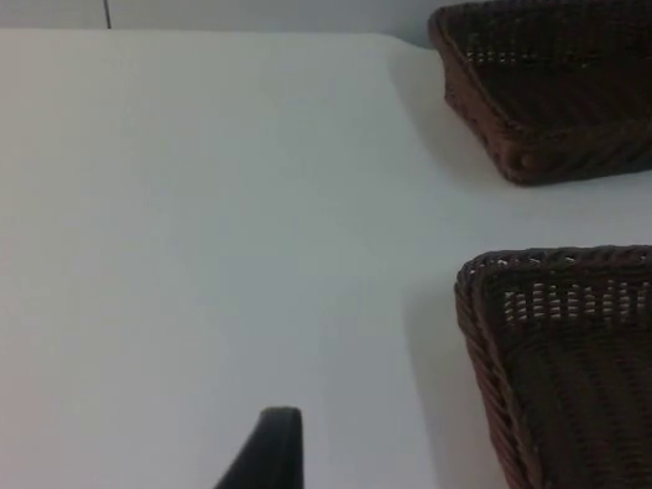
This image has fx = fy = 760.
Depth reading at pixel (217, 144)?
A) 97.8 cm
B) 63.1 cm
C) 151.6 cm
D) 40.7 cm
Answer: B)
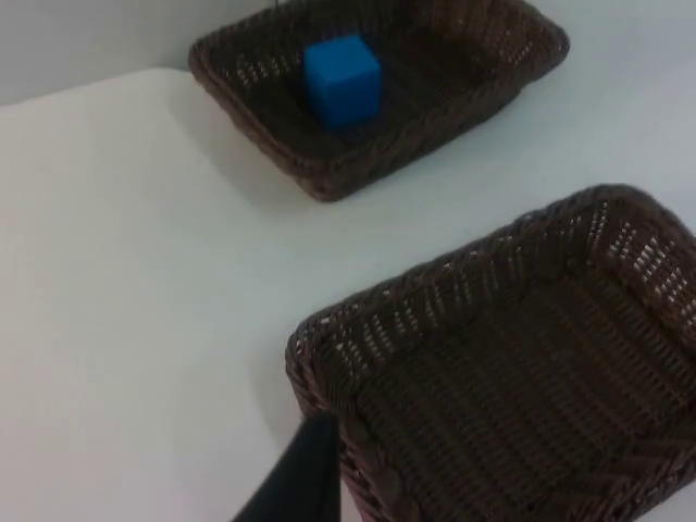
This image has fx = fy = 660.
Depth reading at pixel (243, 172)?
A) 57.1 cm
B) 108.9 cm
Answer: A)
